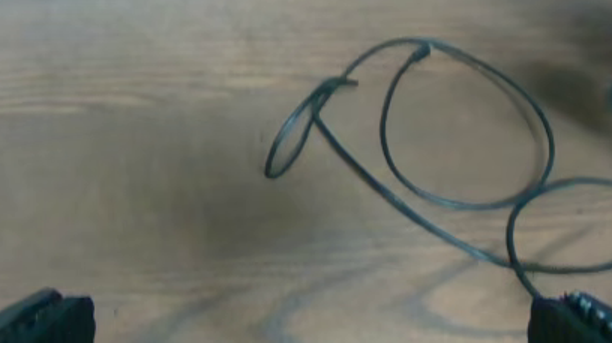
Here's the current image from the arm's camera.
The distance between the lens and point (351, 68) is 19.1 inches.
Relative to the camera, point (416, 134) sits at a depth of 17.9 inches.
The camera's distance to point (555, 63) comes out to 19.9 inches.
In this photo, of point (437, 21) and point (425, 220), the more distant one is point (437, 21).
The 3D distance between point (437, 21) and point (351, 68) comes to 4.7 inches.
Point (128, 291) sits 14.8 inches from the camera.
The camera depth at point (50, 330) is 3.2 inches.
